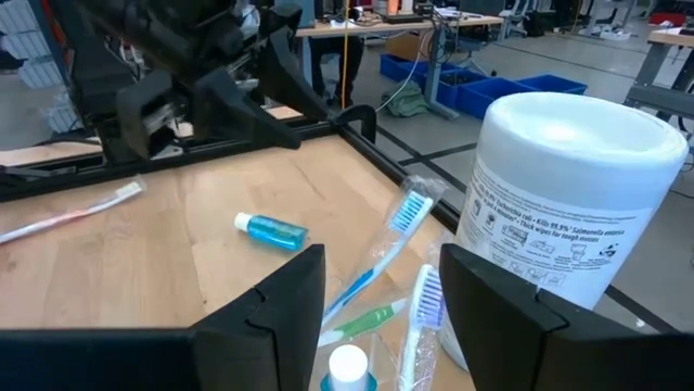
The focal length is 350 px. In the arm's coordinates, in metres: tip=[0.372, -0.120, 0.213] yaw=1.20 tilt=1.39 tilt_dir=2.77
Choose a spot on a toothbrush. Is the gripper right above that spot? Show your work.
Toothbrush: pixel (427, 294)
Spot straight below the gripper: below the picture
Gap right in the picture ≈ 0.030 m
Gap up in the picture ≈ 0.043 m
Picture right, in the arm's axes = (cos(yaw), sin(yaw)) = (cos(1.20), sin(1.20)) = (0.362, 0.932)
Picture up, in the arm's axes = (-sin(yaw), cos(yaw)) = (-0.932, 0.362)
Move = gap right × picture right + gap up × picture up = 0.030 × (0.362, 0.932) + 0.043 × (-0.932, 0.362) = (-0.029, 0.044) m
New position = tip + move = (0.372, -0.120) + (-0.029, 0.044) = (0.343, -0.076) m
Length of the move = √((-0.029)² + 0.044²) = 0.053 m
Lined up (within 0.02 m)? 0.053 ≥ 0.02, so no
